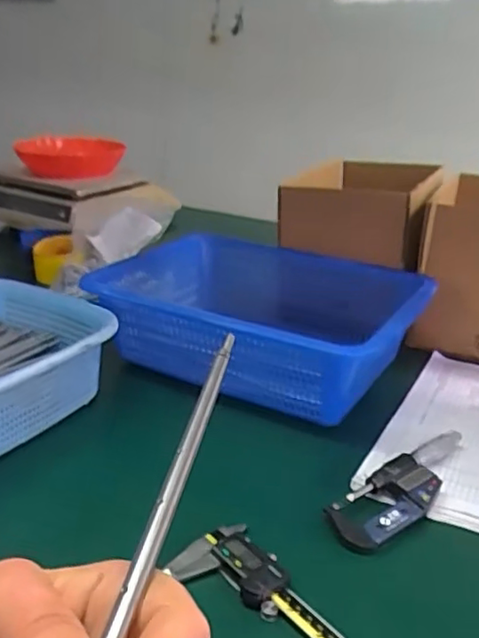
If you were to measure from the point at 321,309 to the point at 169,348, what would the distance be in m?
0.205

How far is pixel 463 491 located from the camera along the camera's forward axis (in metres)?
0.539

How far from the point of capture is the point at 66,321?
0.672 meters

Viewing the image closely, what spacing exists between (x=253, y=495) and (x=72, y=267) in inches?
16.75

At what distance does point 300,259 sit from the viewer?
2.636ft

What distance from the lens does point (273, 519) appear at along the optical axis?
600 mm

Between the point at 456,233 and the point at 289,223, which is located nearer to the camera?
the point at 456,233

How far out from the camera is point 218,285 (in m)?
0.789

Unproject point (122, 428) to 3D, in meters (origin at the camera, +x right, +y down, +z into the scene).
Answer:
(-0.130, 0.122, 0.694)

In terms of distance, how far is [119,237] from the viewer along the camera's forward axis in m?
0.919

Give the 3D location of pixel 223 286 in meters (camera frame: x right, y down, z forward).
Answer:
(-0.020, -0.041, 0.788)

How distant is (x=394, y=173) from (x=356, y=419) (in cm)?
46.0

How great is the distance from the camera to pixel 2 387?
514 millimetres

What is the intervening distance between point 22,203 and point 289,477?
0.697 m

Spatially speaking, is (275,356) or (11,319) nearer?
(275,356)

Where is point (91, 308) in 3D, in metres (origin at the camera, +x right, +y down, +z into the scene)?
(-0.156, -0.011, 0.658)

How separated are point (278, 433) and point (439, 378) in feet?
0.727

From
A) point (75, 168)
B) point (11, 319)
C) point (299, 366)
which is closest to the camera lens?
point (299, 366)

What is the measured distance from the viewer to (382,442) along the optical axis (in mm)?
600

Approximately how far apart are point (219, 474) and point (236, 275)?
277 mm

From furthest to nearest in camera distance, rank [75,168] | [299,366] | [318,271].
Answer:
[75,168] > [318,271] > [299,366]

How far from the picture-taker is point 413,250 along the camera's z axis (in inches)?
32.09

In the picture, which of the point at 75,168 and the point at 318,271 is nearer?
the point at 318,271
